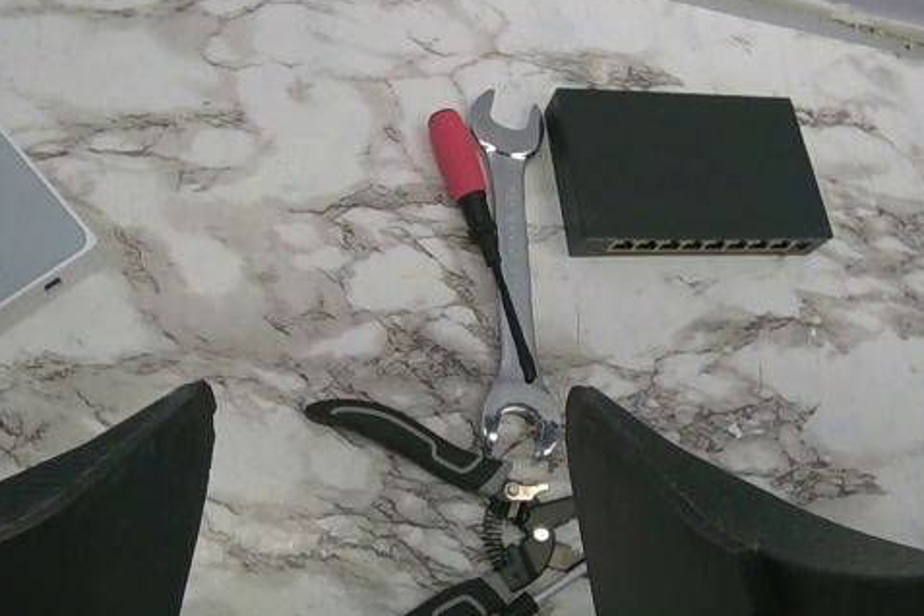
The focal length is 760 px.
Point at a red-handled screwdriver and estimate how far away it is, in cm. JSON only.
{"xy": [448, 132], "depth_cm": 43.6}
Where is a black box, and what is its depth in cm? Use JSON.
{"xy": [659, 171], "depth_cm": 44.0}
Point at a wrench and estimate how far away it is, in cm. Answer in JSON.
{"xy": [508, 148], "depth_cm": 45.0}
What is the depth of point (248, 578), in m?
0.343
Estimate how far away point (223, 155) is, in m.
0.421
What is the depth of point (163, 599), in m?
0.119
